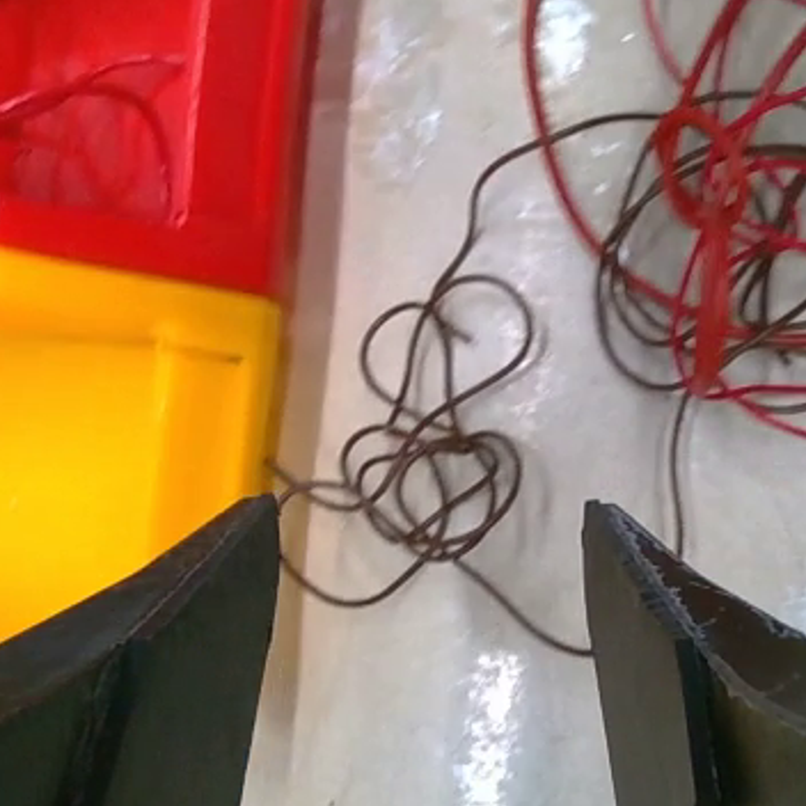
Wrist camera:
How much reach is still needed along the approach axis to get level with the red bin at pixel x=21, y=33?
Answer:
~18.3 cm.
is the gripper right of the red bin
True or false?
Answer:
True.
